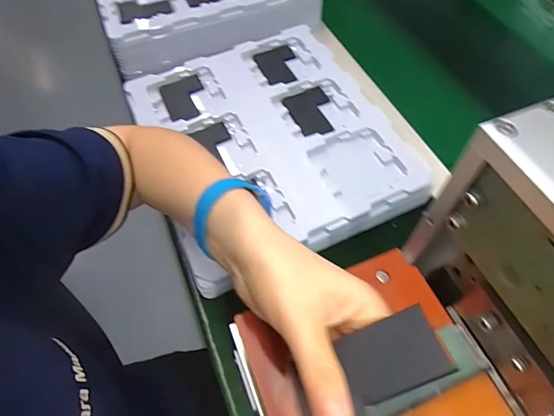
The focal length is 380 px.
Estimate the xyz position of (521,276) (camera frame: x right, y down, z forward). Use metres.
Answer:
(0.124, 0.035, 0.191)

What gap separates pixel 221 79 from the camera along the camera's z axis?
1.674 ft

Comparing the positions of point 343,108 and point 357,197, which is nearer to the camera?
point 357,197

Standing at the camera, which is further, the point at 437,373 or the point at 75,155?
the point at 75,155

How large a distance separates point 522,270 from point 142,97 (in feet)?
1.556

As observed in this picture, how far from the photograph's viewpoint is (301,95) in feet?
1.618

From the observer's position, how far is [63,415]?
220 mm

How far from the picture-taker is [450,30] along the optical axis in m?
1.001

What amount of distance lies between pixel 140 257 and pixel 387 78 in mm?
1009

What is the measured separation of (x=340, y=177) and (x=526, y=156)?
0.849ft

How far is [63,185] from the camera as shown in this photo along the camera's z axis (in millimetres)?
275

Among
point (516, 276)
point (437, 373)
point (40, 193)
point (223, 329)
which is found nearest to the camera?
point (437, 373)

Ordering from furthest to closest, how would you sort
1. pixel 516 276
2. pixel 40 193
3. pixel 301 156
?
pixel 301 156, pixel 40 193, pixel 516 276

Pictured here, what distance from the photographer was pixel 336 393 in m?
0.174

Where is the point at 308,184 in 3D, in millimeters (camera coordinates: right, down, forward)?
(35, -26, 416)

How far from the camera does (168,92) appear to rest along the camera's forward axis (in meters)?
0.499

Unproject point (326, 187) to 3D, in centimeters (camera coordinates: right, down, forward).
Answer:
(5.3, -2.3, 40.9)

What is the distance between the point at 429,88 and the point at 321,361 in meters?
1.282

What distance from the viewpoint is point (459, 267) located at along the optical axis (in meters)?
0.254

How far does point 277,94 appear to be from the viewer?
0.493 metres

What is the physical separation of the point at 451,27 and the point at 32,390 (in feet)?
3.734

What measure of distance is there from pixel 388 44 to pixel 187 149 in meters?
1.041

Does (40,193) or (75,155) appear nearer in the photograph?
(40,193)
